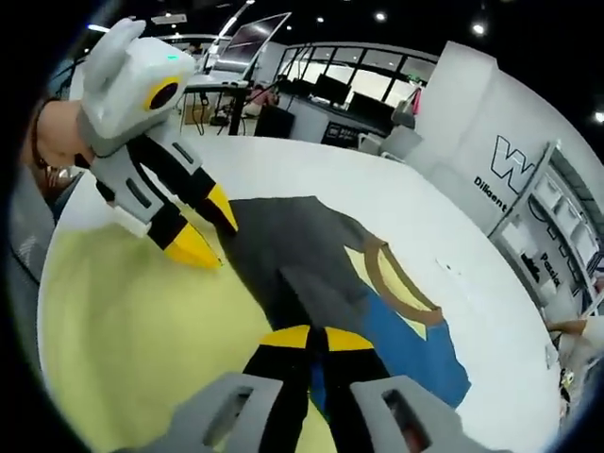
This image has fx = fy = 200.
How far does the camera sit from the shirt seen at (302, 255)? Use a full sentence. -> The estimated depth of the shirt seen at (302, 255) from the camera is 199 mm.
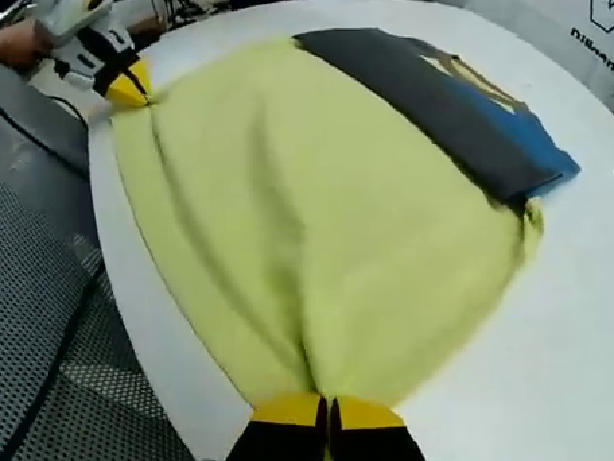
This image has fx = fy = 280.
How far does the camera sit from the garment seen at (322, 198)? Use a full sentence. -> The estimated depth of the garment seen at (322, 198) from the camera is 165 mm.
